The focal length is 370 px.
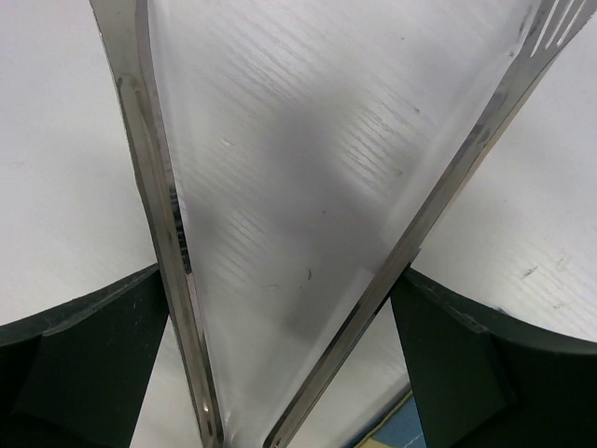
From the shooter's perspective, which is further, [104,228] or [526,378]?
[104,228]

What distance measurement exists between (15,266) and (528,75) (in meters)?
0.220

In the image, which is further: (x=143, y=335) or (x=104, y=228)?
(x=104, y=228)

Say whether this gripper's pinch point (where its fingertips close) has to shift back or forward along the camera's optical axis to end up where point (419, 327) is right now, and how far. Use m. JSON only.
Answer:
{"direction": "back", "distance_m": 0.034}

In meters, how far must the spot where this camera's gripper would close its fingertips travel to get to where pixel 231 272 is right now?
0.022

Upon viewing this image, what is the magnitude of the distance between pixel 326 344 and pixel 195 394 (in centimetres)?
6.9

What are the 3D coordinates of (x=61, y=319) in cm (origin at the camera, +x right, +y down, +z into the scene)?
(-5.6, 2.2, 8.7)

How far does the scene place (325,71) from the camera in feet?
0.426

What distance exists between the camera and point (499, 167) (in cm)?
13.6

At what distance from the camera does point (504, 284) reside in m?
0.150

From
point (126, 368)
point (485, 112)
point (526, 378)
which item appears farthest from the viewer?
point (485, 112)

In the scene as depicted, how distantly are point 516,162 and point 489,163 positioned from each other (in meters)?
0.010

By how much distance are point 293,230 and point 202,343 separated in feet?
0.223

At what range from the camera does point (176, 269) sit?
15.3 centimetres

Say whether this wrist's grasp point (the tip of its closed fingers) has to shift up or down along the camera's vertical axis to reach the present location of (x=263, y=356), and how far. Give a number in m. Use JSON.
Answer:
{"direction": "down", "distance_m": 0.040}

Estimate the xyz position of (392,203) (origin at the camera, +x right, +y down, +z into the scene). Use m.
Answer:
(0.038, -0.010, 0.142)

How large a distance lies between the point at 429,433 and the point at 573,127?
4.64 inches

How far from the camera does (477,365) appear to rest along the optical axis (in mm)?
79

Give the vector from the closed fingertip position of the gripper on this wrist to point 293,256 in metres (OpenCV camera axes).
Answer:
(0.005, -0.006, 0.001)

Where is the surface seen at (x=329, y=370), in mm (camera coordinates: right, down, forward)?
(16, 64, 166)

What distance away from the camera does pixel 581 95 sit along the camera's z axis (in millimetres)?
128

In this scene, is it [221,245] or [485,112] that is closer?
[485,112]

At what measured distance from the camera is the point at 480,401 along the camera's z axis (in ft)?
0.254

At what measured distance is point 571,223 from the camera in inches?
5.55

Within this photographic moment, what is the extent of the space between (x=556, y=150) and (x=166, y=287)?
15.8cm

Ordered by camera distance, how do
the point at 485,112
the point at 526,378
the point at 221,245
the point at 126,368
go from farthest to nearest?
1. the point at 221,245
2. the point at 485,112
3. the point at 126,368
4. the point at 526,378

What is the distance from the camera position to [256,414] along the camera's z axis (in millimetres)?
175
